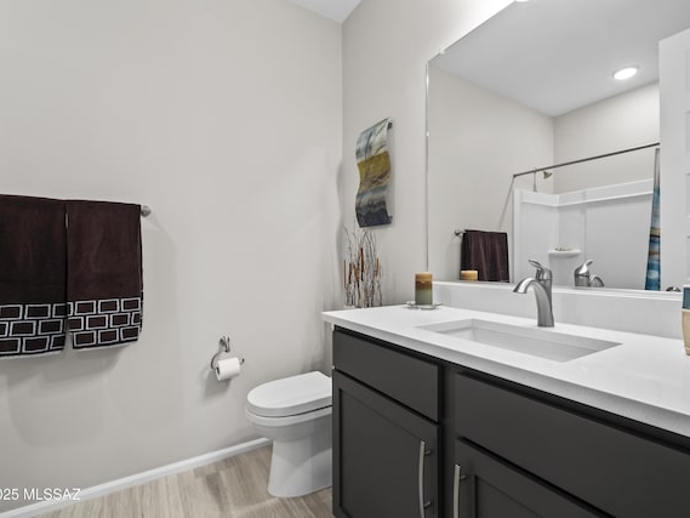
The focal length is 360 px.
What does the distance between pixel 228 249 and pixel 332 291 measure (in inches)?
28.7

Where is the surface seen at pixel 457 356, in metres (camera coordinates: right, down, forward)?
(0.27, 0.23, 0.83)

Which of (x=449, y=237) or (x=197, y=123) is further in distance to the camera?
(x=197, y=123)

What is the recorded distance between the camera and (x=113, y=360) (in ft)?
5.80

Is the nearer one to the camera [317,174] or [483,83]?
[483,83]

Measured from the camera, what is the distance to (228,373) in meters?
1.93

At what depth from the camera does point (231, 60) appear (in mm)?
2048

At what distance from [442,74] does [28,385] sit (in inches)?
90.0

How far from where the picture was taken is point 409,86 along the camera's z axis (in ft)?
5.95

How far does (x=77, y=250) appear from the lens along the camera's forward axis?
64.0 inches

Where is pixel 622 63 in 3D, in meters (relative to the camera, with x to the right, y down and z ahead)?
(0.84, -0.59, 1.03)

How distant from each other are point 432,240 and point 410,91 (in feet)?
2.56

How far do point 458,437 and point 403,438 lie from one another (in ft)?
0.73

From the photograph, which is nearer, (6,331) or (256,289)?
(6,331)

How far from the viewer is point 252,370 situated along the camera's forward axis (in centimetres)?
210

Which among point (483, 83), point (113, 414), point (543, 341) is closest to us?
point (543, 341)

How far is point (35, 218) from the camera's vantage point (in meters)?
1.57

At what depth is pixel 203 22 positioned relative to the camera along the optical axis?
1.97 metres

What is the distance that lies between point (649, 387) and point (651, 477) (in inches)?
5.5

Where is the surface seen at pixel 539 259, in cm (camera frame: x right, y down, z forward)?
(72, 0, 128)

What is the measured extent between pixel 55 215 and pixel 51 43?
2.52 feet

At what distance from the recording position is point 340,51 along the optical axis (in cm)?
242

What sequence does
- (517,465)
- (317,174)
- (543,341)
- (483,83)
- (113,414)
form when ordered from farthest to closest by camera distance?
(317,174), (113,414), (483,83), (543,341), (517,465)
